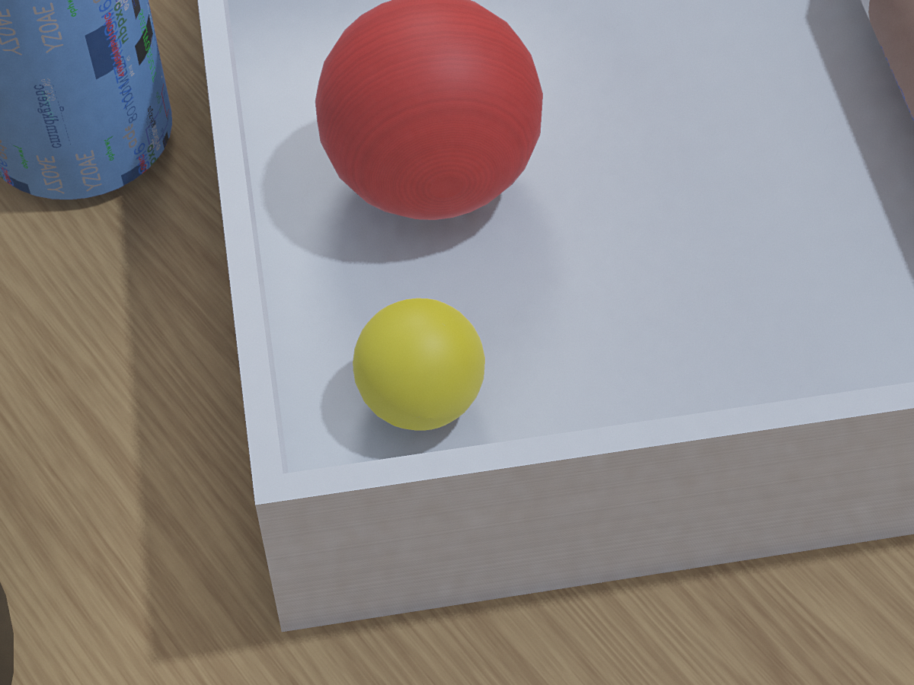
In this picture, how far from the camera is the ball at 419,364 (cm)? Answer in a sentence.
=> The distance between the camera and the ball at 419,364 comes out to 46.9 centimeters.
I need to know if the point at 677,8 is closer than 37 centimeters to the camera. Answer yes or no.
=> no
The point at 133,175 is how far from the camera (cm)? Answer in a sentence.
=> The point at 133,175 is at a depth of 55.0 centimeters.
Find the distance between the point at 876,122 and the camera. Report lengths in cm. Answer in a sentence.
=> From the viewpoint of this photo, the point at 876,122 is 57.0 centimeters away.
Find the depth of the point at 853,592. Report lengths in cm. Answer in a sentence.
=> The estimated depth of the point at 853,592 from the camera is 47.1 centimeters.
distance from camera to the point at 331,37 (cm)? Answer in a sentence.
=> The estimated depth of the point at 331,37 from the camera is 59.4 centimeters.
